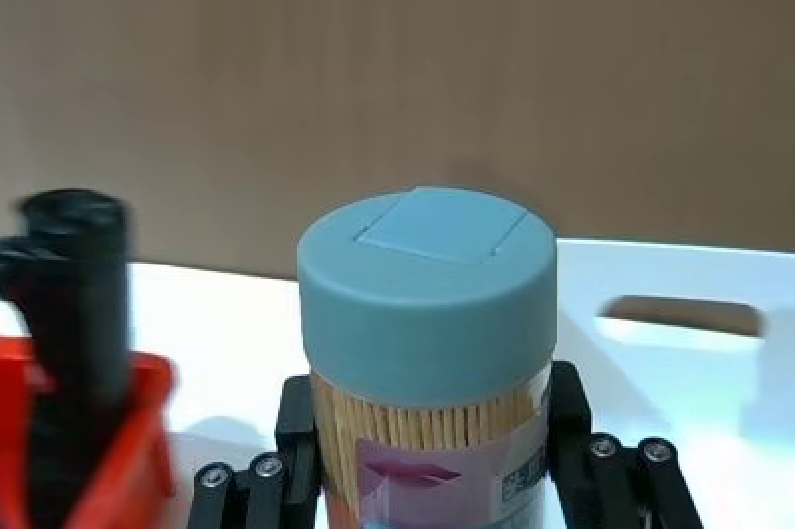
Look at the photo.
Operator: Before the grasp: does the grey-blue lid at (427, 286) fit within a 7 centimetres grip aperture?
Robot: yes
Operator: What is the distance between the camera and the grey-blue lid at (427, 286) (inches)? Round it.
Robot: 5 inches
